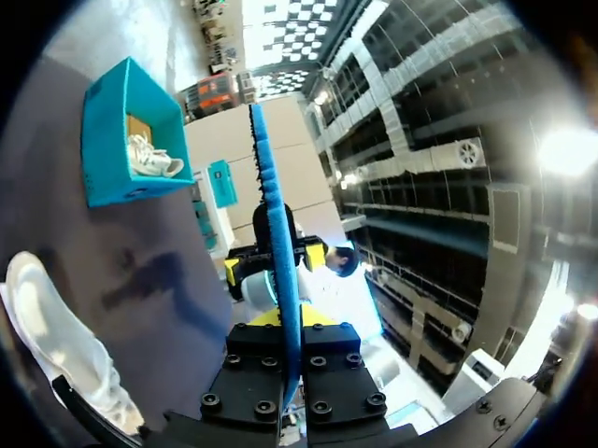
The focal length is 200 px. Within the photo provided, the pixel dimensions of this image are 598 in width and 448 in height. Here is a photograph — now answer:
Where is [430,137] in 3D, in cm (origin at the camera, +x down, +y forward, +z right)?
(-211.6, 345.8, 308.7)

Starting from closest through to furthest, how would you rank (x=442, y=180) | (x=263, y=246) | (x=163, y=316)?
(x=263, y=246) → (x=163, y=316) → (x=442, y=180)

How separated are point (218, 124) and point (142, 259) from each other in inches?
93.16

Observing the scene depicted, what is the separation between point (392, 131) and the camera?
164.58 inches

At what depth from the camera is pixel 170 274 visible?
510 mm

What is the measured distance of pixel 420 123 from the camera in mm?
3536

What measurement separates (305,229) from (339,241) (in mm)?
437

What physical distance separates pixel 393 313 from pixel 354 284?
17.693 feet

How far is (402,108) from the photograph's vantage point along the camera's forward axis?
12.593ft

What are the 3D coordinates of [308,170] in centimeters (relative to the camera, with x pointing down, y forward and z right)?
(-69.7, 228.3, 13.9)

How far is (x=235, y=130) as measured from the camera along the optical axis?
7.186 ft

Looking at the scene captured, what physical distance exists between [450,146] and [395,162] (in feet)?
5.950

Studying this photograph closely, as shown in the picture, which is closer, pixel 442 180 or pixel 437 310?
pixel 442 180

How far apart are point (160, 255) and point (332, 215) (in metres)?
2.003

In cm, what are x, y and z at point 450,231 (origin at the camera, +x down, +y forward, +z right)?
(7.2, 351.5, 350.8)

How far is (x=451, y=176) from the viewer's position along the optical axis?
3303 millimetres

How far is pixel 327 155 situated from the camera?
7.333 metres

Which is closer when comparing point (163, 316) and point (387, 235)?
point (163, 316)

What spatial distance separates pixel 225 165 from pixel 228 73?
306.9cm

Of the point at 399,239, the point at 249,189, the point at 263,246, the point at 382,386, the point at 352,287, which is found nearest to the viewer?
the point at 263,246

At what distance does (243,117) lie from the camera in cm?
220.4

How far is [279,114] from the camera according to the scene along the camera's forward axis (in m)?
2.262

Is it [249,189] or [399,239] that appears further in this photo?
[399,239]
